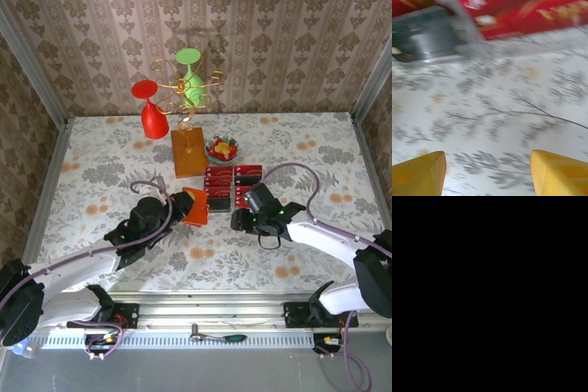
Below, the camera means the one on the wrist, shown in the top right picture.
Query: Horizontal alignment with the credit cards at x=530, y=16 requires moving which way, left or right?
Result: Right, as far as I can tell.
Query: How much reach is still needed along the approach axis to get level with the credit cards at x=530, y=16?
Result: Looks like 0.053 m.
